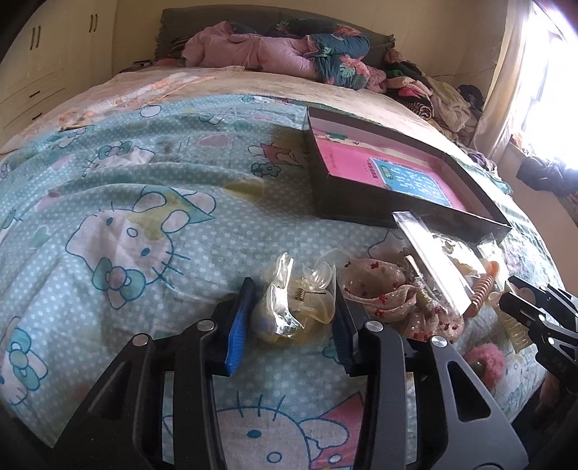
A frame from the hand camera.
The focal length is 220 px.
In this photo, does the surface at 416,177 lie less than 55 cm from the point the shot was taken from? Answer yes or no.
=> Yes.
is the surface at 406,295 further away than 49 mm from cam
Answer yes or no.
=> Yes.
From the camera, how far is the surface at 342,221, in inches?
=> 7.0 in.
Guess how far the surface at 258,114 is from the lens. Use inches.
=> 13.9 in.
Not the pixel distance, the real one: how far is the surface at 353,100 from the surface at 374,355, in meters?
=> 0.836 m.
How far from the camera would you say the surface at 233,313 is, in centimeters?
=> 8.6 cm.
